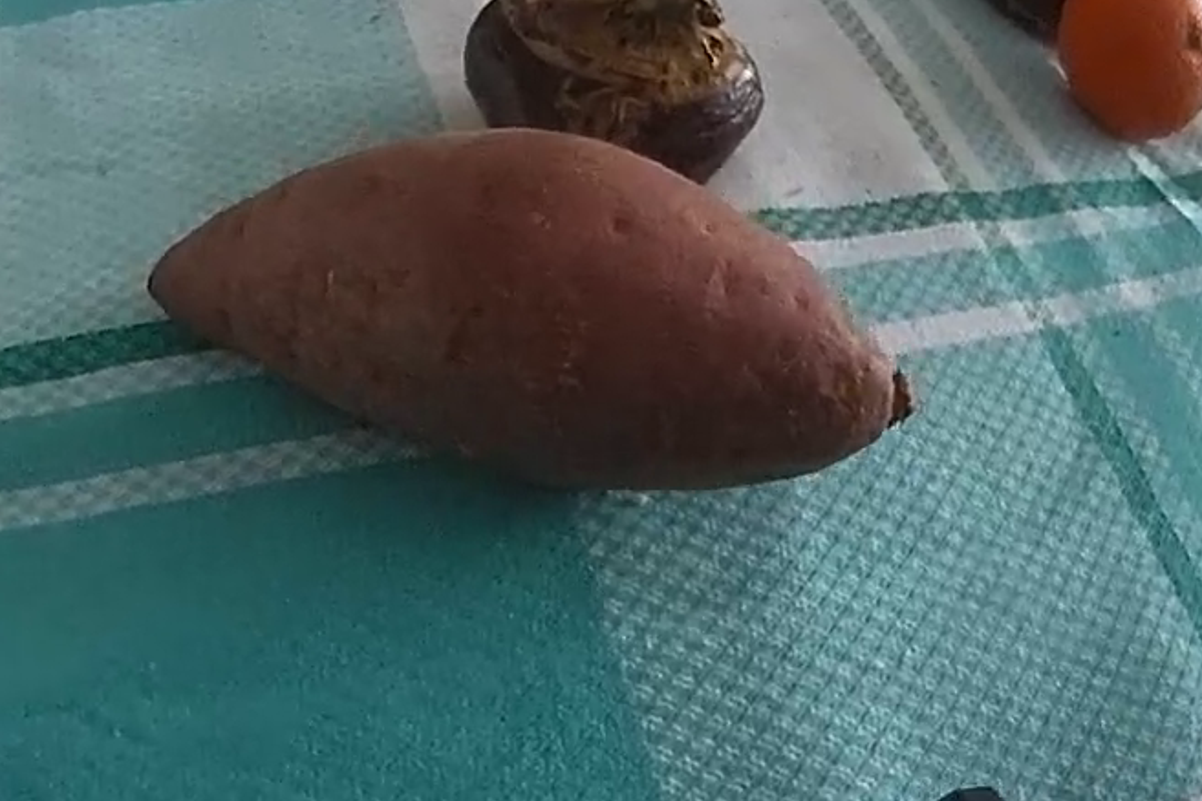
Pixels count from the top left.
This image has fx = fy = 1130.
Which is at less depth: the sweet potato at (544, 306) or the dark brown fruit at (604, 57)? The sweet potato.
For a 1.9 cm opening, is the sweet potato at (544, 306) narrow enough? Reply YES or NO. NO.
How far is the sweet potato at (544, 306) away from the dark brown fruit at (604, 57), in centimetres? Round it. 5 cm.
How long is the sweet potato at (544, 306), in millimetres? 77 mm.
